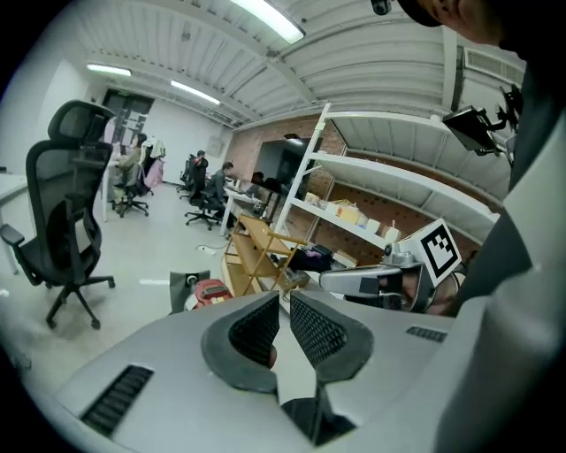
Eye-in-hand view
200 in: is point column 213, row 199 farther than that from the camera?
No
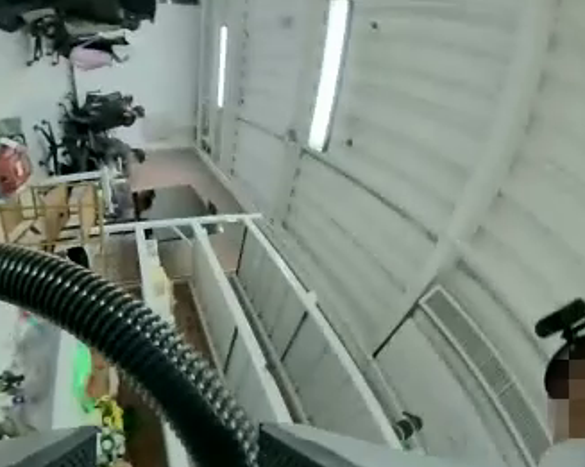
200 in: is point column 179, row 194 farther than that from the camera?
No
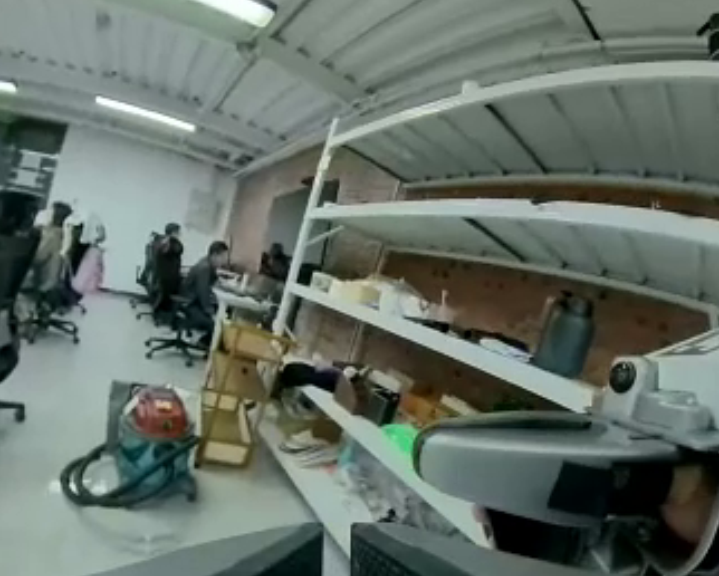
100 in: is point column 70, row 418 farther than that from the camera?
No
